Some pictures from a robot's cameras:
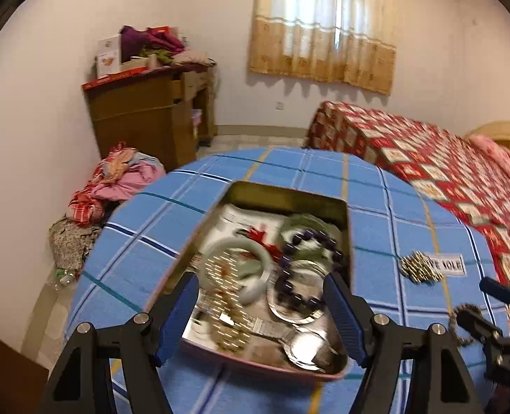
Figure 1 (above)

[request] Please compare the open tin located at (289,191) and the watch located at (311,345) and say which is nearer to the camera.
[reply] the watch
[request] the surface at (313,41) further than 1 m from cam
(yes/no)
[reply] yes
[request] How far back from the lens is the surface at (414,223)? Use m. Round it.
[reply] 0.27 m
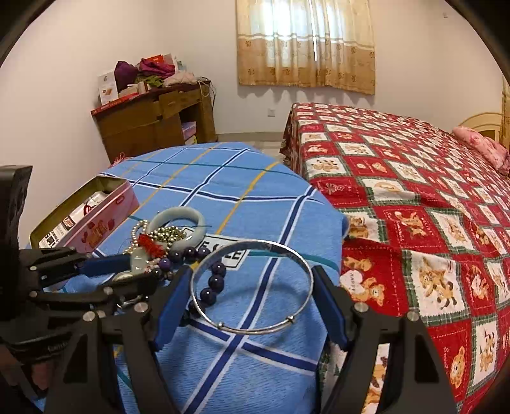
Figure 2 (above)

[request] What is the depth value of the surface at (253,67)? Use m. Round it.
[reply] 1.57 m
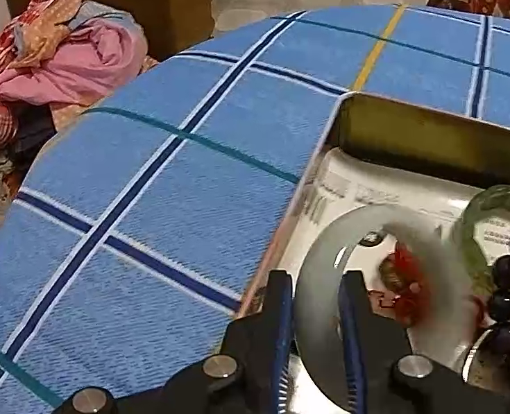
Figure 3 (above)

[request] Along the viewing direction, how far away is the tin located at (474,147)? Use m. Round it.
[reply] 0.19 m
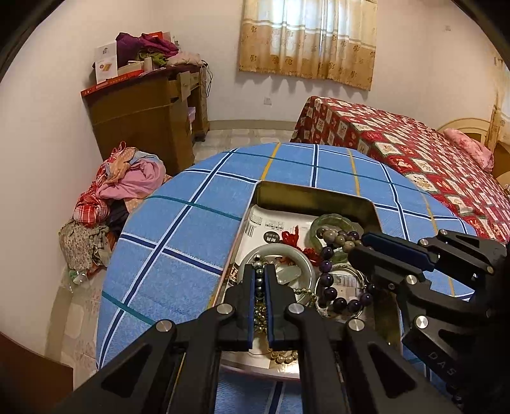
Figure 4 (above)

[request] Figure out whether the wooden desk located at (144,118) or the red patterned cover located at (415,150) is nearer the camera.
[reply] the red patterned cover
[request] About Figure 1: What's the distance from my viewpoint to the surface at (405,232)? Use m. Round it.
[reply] 0.25 m
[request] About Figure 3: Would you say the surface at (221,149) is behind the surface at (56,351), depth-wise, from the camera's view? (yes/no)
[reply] yes
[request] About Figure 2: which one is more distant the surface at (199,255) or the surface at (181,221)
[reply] the surface at (181,221)
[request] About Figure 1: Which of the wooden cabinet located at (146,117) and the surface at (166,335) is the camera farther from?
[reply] the wooden cabinet located at (146,117)
